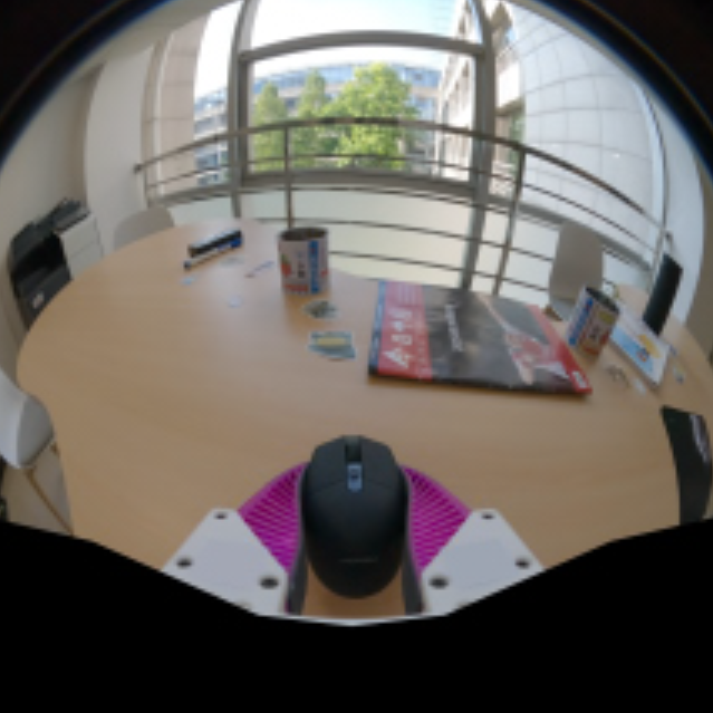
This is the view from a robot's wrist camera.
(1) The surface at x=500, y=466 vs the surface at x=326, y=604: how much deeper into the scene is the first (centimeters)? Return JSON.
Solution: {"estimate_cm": 7.9}
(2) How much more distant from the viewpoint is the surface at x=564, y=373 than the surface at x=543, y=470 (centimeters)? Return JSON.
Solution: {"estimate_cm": 8.5}
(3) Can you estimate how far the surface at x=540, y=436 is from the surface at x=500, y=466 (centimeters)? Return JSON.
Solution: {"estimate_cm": 6.2}
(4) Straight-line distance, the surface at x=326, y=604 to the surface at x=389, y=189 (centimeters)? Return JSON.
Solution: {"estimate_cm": 174.0}
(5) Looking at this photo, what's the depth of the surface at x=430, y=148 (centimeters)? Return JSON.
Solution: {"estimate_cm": 126.0}
